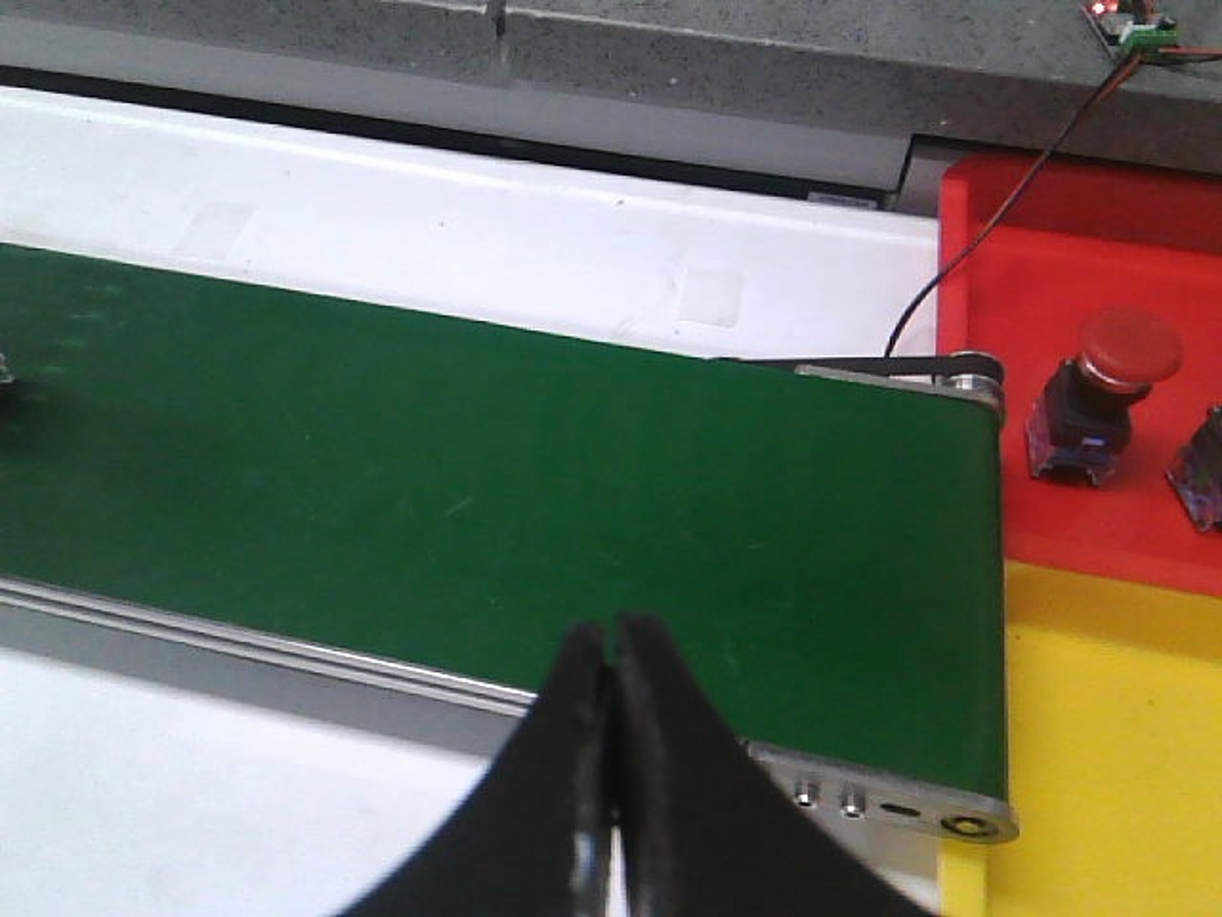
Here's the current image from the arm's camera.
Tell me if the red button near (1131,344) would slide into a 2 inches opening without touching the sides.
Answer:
Yes
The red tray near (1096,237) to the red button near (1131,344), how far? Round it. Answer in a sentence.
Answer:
It comes to 7 inches.
